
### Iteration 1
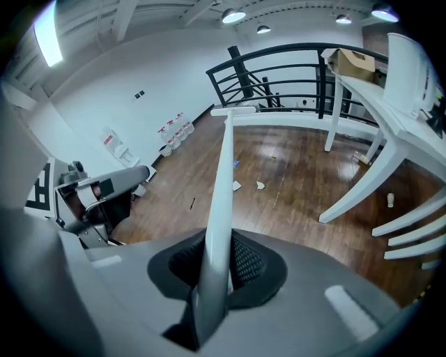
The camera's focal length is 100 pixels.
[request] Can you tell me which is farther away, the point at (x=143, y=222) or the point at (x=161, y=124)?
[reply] the point at (x=161, y=124)
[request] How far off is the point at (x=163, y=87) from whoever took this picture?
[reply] 1.81 m
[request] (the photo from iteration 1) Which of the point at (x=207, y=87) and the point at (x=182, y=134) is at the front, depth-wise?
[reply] the point at (x=182, y=134)
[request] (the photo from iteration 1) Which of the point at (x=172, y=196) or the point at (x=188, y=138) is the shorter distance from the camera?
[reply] the point at (x=172, y=196)

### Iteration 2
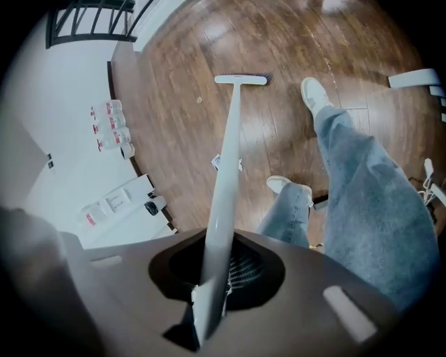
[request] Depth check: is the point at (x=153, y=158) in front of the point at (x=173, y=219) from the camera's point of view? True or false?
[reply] true
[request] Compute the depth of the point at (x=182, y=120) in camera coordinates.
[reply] 0.71 m
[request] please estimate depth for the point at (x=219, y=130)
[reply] 0.61 m
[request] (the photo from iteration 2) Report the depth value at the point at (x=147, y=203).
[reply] 1.40 m
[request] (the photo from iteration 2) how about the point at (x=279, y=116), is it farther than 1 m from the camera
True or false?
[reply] false
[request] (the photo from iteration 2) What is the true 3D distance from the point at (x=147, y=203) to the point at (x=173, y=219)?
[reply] 0.69 m
